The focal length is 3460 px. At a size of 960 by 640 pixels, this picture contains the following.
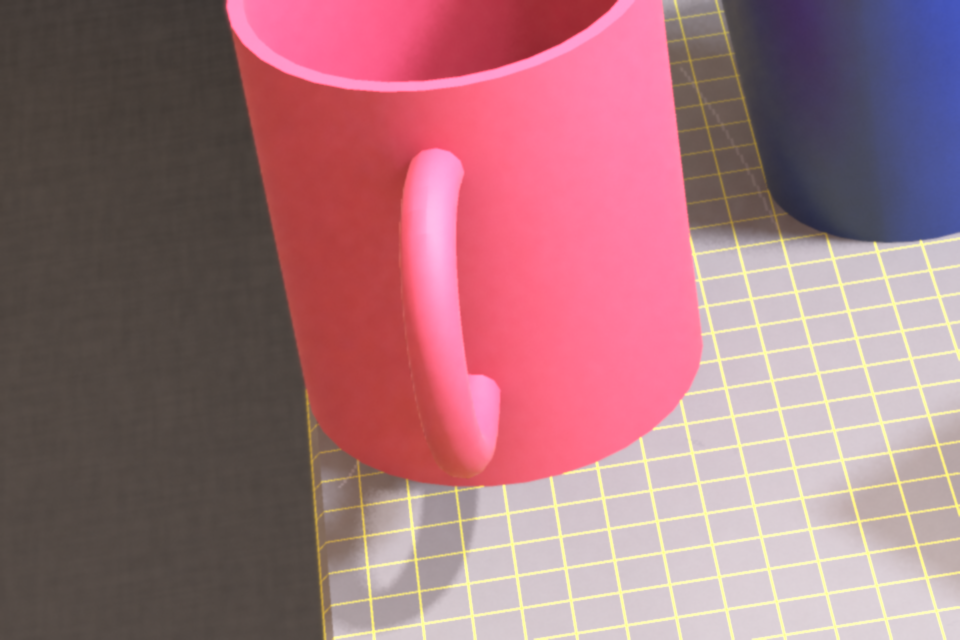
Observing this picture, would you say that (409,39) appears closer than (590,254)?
No

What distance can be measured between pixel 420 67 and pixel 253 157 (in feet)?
4.051

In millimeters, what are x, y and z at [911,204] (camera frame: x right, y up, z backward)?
(88, 24, -708)

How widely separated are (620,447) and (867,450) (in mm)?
48

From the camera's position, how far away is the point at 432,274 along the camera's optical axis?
604 millimetres

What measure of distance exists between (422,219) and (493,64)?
10.4 centimetres

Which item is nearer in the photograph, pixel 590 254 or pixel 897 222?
pixel 590 254

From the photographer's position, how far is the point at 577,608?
638 millimetres

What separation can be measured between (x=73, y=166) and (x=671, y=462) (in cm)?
131.3

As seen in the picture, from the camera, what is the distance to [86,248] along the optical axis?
188.2 centimetres

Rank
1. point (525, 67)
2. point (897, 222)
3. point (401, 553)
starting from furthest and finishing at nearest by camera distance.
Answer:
point (897, 222)
point (401, 553)
point (525, 67)

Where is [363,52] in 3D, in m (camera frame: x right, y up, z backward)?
(-0.023, 0.054, -0.695)

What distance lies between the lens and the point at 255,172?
1.919 m

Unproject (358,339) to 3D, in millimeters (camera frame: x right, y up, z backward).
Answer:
(-23, -4, -658)

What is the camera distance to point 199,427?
174.1cm

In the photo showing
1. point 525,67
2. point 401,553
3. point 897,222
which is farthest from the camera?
point 897,222

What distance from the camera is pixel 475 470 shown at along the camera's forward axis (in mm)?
631

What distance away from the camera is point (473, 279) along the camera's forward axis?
64.0cm

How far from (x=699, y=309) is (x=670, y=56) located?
97 mm

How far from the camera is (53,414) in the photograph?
1.766 metres

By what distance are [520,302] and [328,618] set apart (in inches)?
2.72

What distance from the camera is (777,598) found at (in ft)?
2.076
